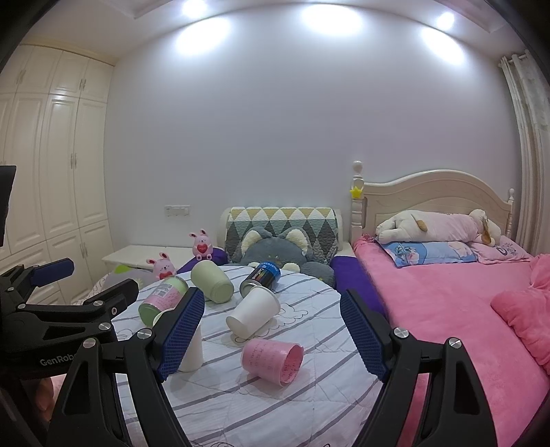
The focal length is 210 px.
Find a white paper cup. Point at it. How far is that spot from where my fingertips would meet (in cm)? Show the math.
Where the fingertips would meet: at (273, 294), depth ≈ 12.9 cm
White paper cup: at (260, 304), depth ≈ 35.4 cm
Forward = object depth - fingertip depth = 35.4 - 12.9 = 22.5 cm
Right of the fingertips ≈ -2.0 cm
Down from the fingertips ≈ 8.3 cm
Straight-line distance = √(forward² + right² + down²) = √(22.5² + (-2.0)² + 8.3²) = 24.1 cm
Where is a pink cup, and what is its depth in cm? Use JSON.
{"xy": [274, 360], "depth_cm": 22.9}
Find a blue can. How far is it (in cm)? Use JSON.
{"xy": [266, 275], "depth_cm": 46.7}
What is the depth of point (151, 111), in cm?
127.9
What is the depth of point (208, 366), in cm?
27.0
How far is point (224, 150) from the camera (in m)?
1.29
